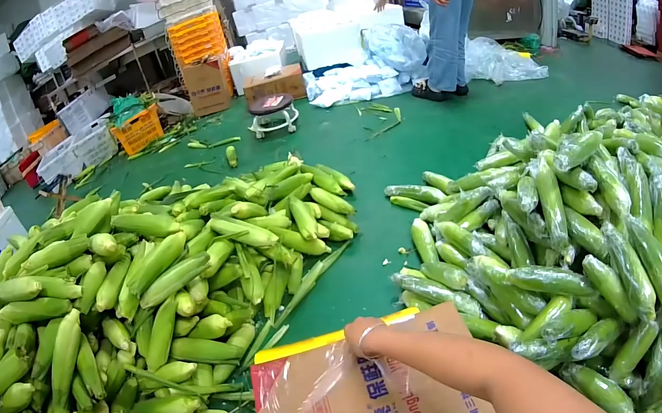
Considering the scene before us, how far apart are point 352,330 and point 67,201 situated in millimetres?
2310

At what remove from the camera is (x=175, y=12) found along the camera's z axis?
201.1 cm

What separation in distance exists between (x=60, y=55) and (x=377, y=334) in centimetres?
395.7

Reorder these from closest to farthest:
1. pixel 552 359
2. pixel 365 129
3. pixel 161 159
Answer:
1. pixel 552 359
2. pixel 365 129
3. pixel 161 159

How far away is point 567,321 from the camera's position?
46.0 cm

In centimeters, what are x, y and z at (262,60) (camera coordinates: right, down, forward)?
(-55.3, -117.5, 238.4)

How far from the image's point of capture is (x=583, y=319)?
48.2cm

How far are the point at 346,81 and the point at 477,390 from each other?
2128 mm

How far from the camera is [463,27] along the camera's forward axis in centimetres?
156.6

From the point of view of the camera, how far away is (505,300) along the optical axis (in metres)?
0.677

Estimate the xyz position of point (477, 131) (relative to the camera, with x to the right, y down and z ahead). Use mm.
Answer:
(760, -388, 1542)

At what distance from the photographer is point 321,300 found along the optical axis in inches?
36.74

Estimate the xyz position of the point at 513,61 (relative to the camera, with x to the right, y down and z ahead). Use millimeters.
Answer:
(1453, -1161, 2114)

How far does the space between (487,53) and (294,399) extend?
99.03 inches

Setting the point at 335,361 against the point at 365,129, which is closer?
the point at 335,361

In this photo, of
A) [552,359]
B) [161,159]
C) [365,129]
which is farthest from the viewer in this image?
[161,159]

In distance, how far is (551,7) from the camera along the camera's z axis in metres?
2.391

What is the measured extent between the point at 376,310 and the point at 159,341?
0.572 meters

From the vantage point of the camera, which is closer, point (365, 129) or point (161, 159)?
point (365, 129)

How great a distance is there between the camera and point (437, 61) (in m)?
1.670

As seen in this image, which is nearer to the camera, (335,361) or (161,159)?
(335,361)

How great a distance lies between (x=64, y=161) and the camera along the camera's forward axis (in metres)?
2.104

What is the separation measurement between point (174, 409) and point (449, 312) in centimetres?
62.6
